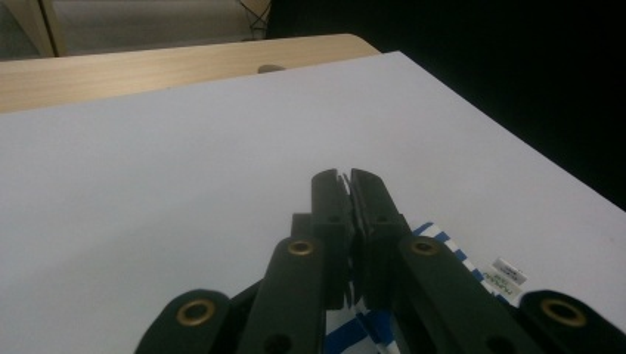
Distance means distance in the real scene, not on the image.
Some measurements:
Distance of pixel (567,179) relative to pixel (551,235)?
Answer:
around 13.4 centimetres
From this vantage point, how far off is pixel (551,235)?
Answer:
around 32.5 centimetres
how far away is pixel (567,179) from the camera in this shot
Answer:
around 41.1 centimetres
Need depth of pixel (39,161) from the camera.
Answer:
around 21.7 centimetres
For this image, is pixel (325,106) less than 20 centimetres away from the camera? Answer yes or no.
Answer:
no
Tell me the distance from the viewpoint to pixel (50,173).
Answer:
around 21.5 centimetres
